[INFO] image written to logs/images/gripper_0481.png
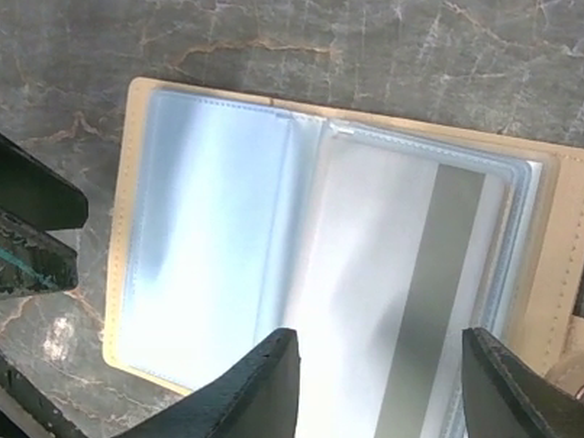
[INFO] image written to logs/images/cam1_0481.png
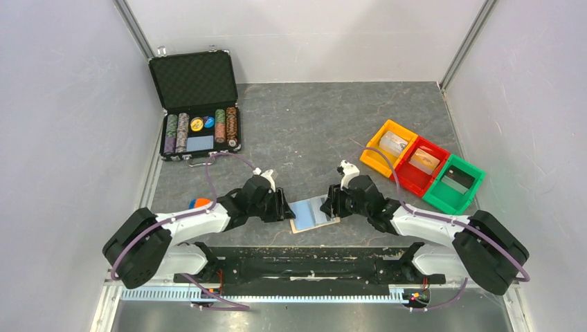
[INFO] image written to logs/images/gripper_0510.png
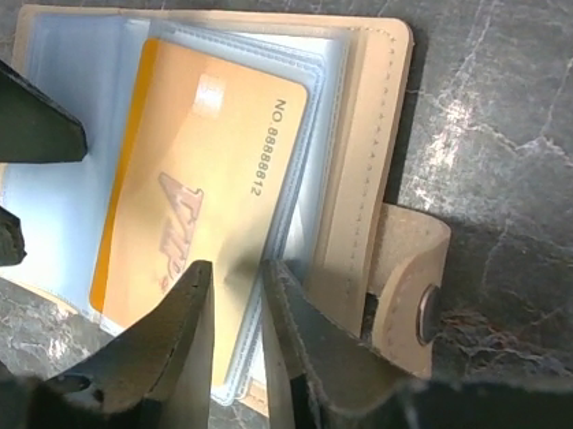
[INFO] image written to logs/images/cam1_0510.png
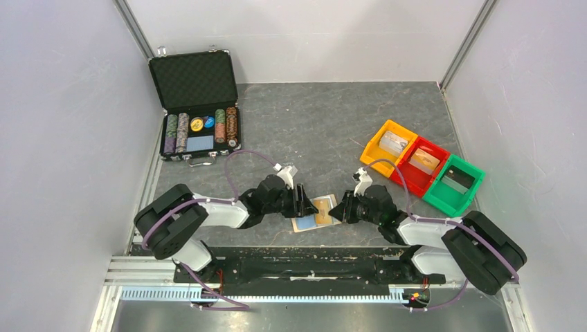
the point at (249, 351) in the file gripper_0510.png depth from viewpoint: 15.7 centimeters
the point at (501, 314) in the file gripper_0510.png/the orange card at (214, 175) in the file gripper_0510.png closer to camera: the point at (501, 314) in the file gripper_0510.png
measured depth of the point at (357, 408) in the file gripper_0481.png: 17.4 centimeters
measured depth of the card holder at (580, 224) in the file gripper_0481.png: 14.6 centimeters
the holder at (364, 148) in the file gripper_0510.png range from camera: 13.6 centimeters
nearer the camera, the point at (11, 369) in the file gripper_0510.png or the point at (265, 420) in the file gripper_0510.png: the point at (265, 420) in the file gripper_0510.png
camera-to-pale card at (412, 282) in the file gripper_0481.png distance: 16.5 centimeters
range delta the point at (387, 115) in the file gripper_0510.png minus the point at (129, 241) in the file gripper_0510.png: -4.2 centimeters
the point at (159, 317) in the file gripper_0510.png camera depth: 10.1 centimeters
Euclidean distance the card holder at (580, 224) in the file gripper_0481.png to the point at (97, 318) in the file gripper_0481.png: 18.3 centimeters
